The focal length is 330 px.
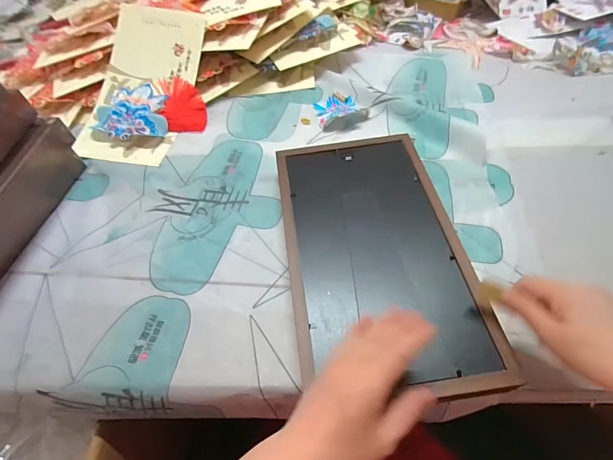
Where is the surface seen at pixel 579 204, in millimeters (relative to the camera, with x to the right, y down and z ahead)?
(373, -35, 458)

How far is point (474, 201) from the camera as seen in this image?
47.2 cm

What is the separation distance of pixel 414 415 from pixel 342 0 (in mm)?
843

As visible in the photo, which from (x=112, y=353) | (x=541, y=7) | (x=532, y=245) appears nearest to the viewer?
(x=112, y=353)

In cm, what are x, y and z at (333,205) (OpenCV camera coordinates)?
(3.5, -3.2, 43.4)

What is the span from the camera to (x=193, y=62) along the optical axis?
64.2 cm

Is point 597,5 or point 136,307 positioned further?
point 597,5

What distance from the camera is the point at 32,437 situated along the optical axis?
422 millimetres

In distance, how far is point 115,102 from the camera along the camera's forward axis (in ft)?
2.019

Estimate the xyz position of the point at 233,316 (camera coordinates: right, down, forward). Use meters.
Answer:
(-0.087, 0.102, 0.397)

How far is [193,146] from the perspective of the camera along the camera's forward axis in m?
0.585

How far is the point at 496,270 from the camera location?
0.411 meters

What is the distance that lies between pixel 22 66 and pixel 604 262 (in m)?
1.097

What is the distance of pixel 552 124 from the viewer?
56.9 centimetres

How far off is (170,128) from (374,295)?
1.559 feet

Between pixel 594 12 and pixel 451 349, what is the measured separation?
814 mm

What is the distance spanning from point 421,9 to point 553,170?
526 millimetres

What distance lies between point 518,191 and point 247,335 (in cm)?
42.3

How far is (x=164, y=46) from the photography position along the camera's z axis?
64.0 centimetres

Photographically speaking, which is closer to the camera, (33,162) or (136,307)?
(136,307)

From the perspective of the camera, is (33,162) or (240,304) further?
(33,162)

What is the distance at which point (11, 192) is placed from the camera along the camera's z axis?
1.445ft

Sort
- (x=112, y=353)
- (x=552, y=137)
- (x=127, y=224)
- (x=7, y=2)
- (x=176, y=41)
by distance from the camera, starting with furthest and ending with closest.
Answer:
(x=7, y=2), (x=176, y=41), (x=552, y=137), (x=127, y=224), (x=112, y=353)
